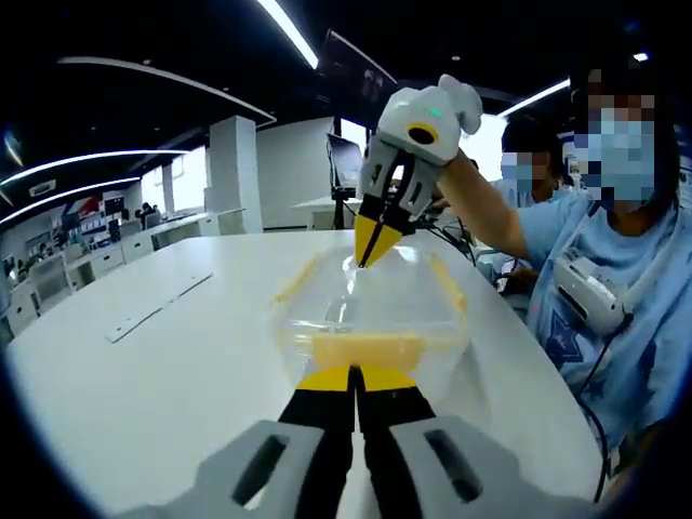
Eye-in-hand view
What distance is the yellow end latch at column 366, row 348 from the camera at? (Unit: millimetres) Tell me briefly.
Maybe 123 millimetres.
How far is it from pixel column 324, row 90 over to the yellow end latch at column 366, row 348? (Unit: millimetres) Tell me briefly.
It's about 891 millimetres.
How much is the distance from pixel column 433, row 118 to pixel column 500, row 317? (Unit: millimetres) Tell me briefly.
About 250 millimetres apart.
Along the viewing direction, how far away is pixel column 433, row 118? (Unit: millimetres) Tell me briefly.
That's 150 millimetres.
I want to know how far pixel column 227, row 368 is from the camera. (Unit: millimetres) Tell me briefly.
Pixel column 227, row 368 sits about 192 millimetres away.
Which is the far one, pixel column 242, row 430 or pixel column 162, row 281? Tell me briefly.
Pixel column 162, row 281, I'd say.
